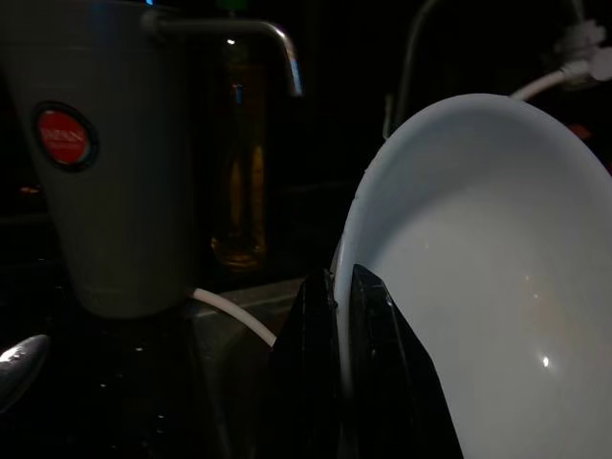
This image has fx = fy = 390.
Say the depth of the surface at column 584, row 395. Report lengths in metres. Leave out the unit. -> 0.142
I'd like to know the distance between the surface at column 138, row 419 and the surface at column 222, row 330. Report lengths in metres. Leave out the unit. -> 0.127
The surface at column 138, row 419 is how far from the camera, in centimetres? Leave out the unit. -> 25.4
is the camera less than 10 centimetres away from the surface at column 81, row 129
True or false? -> False.
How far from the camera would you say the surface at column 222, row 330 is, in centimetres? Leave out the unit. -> 37.5
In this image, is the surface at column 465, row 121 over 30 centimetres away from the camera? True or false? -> False.
